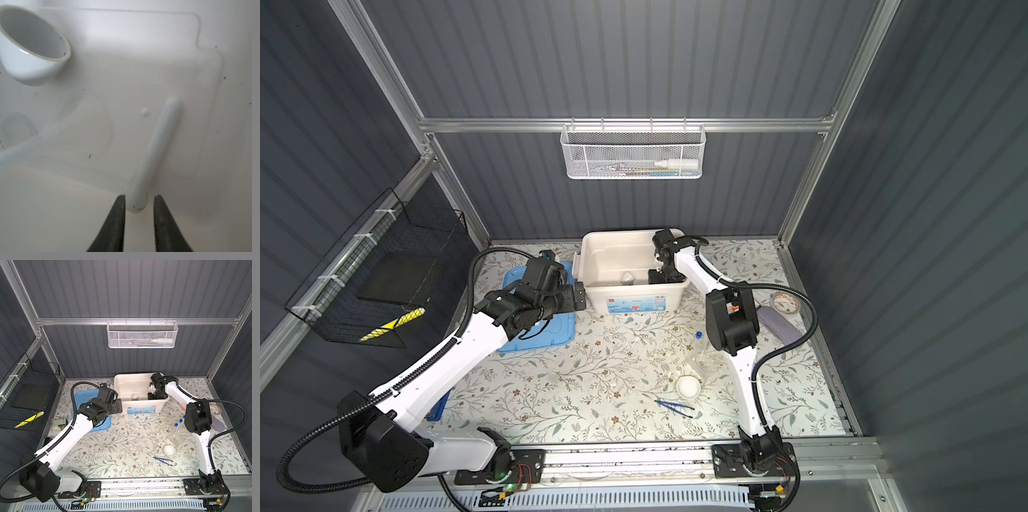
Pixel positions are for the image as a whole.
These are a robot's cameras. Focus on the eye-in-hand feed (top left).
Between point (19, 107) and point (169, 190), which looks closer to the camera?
point (169, 190)

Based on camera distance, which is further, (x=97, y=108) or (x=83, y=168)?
(x=83, y=168)

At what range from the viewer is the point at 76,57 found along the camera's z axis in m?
0.122

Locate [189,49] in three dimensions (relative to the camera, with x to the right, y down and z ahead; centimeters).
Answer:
(4.5, -5.0, 9.3)

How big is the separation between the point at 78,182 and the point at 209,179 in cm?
13.8

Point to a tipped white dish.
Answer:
(31, 49)

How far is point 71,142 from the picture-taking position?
0.155 m

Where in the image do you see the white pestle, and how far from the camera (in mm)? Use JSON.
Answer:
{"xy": [160, 141], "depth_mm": 121}

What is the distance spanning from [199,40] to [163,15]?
0.029 m

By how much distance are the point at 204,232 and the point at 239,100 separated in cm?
12.1

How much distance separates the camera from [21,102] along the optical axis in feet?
0.520

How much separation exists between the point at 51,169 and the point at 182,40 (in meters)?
0.184

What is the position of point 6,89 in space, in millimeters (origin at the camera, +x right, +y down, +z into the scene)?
(-123, -36, 160)

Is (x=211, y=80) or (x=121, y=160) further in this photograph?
(x=121, y=160)

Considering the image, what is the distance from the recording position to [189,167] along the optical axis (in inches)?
4.74

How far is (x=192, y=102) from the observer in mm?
103

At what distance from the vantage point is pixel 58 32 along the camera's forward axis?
4.62 inches

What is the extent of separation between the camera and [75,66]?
4.91 inches

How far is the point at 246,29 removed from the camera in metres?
0.079
